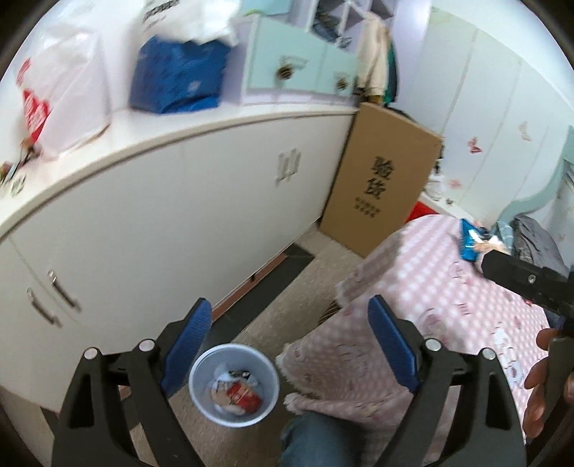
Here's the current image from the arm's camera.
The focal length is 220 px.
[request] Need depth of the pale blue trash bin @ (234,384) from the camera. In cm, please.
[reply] 64.6
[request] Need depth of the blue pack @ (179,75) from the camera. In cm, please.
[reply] 37.4
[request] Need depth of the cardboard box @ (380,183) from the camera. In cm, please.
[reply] 102.8
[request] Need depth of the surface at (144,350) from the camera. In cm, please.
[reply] 6.2
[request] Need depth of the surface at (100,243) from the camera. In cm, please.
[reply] 30.3
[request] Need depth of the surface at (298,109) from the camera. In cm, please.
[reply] 63.1
